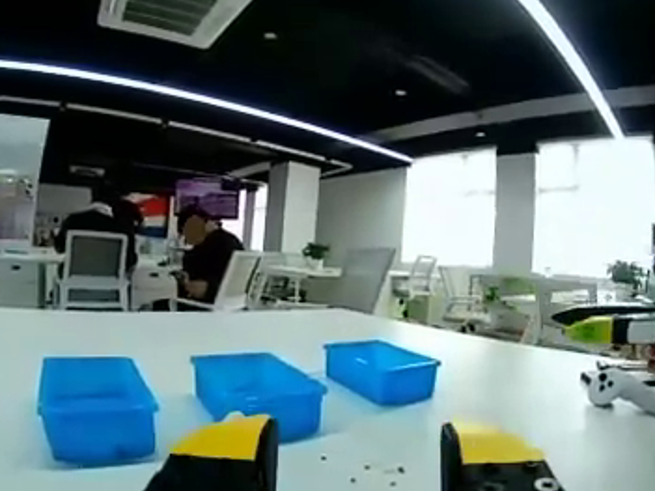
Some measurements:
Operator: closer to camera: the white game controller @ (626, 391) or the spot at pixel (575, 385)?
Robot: The white game controller @ (626, 391)
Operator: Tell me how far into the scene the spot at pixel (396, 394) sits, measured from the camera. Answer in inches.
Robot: Approximately 20.8 in
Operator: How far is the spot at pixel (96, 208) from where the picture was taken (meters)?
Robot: Approximately 2.371 m
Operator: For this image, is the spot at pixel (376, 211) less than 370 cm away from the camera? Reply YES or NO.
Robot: NO
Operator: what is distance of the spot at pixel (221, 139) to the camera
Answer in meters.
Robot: Approximately 5.020 m
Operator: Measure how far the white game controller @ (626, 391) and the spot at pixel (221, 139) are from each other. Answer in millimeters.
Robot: Approximately 5224 mm
